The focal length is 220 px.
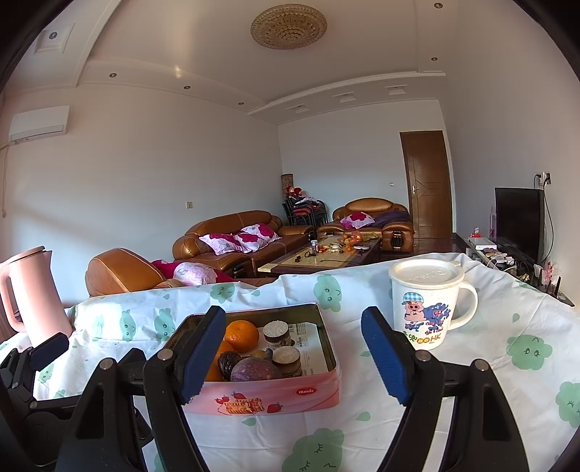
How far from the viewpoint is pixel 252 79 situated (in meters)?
2.578

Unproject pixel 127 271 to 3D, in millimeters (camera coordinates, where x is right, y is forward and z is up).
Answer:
(-966, 1038, -121)

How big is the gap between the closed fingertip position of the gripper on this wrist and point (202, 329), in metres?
0.058

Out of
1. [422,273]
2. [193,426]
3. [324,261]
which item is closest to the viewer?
[193,426]

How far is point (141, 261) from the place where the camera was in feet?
3.772

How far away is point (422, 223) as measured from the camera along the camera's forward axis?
3.749 m

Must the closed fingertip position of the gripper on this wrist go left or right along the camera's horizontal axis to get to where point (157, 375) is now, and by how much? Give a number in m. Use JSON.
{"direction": "left", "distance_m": 0.049}

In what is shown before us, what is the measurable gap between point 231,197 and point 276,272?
2.200 meters

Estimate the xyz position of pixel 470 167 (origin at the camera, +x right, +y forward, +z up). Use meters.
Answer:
(2.684, 2.381, 1.245)

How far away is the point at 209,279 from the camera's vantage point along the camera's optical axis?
4.543 feet

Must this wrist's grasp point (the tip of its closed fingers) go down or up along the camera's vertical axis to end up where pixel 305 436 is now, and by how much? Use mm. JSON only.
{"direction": "down", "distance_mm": 124}

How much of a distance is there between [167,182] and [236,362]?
2.849 m

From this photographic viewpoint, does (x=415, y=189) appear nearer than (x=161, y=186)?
No

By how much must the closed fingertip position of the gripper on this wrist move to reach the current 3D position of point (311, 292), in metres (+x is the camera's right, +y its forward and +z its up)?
(0.029, 0.215, -0.030)

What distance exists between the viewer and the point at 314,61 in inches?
88.72

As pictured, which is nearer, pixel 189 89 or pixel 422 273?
pixel 422 273

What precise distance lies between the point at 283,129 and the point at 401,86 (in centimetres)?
274.7

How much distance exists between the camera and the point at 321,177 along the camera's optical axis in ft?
14.451

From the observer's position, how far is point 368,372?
210mm

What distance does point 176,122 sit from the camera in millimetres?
2417

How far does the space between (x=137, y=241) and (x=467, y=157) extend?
4.653m

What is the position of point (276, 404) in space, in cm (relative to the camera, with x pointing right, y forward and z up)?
(-1.5, 16.9, -14.1)

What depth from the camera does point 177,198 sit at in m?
2.572

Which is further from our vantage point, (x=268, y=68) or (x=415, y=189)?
(x=415, y=189)

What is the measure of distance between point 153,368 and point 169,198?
2.923 metres

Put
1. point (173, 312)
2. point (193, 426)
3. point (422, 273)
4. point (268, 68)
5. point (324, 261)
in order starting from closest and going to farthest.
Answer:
point (193, 426), point (422, 273), point (173, 312), point (324, 261), point (268, 68)

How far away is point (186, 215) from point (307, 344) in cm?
287.4
